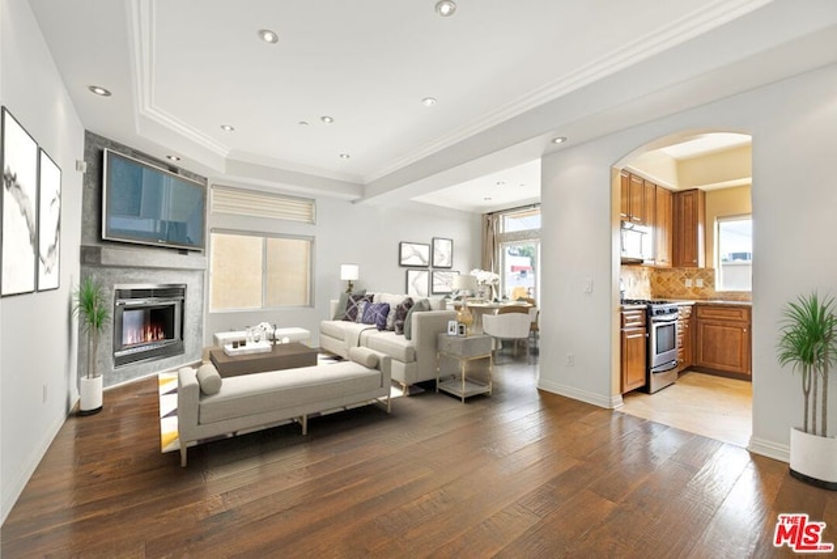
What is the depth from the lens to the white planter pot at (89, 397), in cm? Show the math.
Edge pixels: (91, 376), (91, 413)
Physical span across the view ≈ 32.9 cm
Span in pixels = 413 - 376 = 37 px
Focal length ≈ 370 px
Depth = focal length * physical span / span in pixels = 370 * 32.9 / 37 = 329.0 cm
